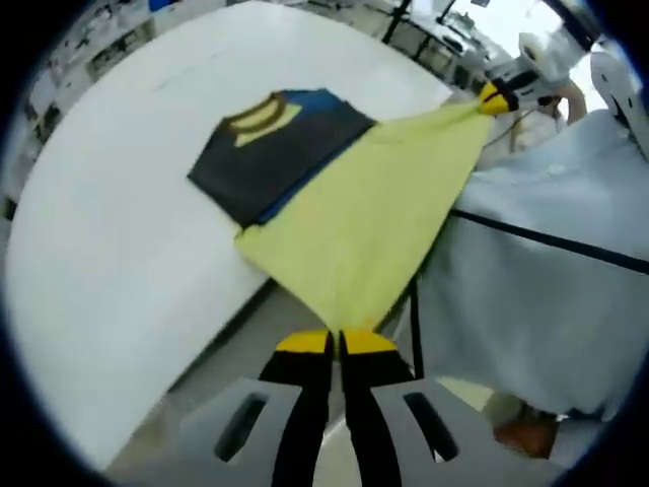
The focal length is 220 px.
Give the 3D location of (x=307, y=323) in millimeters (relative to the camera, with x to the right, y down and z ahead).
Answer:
(-35, 116, 280)

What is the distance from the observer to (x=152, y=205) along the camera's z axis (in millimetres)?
261

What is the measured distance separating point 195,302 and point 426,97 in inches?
28.07

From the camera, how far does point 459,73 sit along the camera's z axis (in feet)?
4.108

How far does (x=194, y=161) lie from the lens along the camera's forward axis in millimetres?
296

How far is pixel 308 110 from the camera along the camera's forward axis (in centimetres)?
36.8

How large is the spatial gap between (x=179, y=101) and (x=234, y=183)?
0.964ft

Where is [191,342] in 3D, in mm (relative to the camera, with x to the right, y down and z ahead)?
(-202, 147, 231)

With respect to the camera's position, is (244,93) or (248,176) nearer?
(248,176)

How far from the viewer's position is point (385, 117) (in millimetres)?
412

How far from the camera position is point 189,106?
31.9cm

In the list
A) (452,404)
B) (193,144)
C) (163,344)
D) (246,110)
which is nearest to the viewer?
(452,404)

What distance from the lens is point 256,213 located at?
11.56 inches

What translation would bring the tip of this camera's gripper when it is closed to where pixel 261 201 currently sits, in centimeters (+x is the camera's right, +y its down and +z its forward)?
(-10.3, -10.5, 17.7)

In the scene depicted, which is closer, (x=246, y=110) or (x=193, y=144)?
(x=193, y=144)

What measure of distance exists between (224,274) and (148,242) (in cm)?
14.9

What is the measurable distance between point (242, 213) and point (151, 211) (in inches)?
6.75

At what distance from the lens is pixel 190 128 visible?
0.308 meters

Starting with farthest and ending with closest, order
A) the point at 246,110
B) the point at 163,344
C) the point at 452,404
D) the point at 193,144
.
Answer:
the point at 246,110, the point at 193,144, the point at 163,344, the point at 452,404

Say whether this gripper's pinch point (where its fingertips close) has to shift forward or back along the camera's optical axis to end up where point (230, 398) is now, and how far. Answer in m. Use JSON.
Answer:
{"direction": "back", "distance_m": 0.076}

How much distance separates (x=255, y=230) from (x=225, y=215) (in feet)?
0.193

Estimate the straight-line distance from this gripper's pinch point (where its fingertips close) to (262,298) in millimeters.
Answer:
181

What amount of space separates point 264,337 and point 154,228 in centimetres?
24.1

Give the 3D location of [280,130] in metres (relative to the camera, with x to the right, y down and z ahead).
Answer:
(-0.094, -0.192, 0.342)

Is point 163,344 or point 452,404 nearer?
point 452,404

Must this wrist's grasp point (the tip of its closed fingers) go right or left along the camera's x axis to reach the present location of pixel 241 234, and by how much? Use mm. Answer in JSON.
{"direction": "left", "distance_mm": 124}

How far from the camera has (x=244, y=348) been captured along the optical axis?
0.820ft
